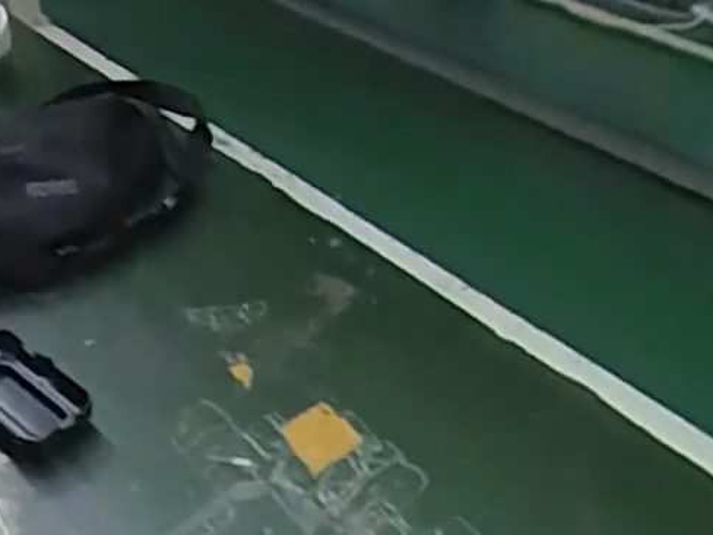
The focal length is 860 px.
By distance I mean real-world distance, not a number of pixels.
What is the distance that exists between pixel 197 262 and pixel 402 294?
0.556 ft

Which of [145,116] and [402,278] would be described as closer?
[402,278]

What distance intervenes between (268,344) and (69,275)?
0.167 meters

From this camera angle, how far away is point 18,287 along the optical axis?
658mm

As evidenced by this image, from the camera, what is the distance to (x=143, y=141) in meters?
0.814

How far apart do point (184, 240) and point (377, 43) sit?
492 millimetres

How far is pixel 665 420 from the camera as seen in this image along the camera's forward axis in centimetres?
60.2

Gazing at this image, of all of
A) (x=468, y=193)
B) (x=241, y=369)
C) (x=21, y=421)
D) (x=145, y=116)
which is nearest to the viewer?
(x=21, y=421)

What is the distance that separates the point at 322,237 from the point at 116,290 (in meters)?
0.173

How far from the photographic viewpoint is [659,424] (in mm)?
595

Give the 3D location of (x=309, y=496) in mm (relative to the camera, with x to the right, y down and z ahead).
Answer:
(-30, 143, 540)

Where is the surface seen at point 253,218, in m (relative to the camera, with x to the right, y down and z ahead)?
(-0.090, -0.043, 0.754)

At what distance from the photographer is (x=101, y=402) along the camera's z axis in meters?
0.643

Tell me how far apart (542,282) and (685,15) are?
51.8 cm

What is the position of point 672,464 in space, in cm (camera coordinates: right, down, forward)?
(20.9, 13.0, 56.4)

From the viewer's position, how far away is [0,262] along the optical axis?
0.665 m

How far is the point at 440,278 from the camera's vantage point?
2.359 feet

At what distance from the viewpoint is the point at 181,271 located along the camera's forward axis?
0.698 meters

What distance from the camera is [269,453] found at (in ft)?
1.857

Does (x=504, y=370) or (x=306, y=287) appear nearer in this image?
(x=504, y=370)

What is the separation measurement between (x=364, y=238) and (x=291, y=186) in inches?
3.96

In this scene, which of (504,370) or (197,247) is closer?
(504,370)

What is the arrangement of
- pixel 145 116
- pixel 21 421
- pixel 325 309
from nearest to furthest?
1. pixel 21 421
2. pixel 325 309
3. pixel 145 116
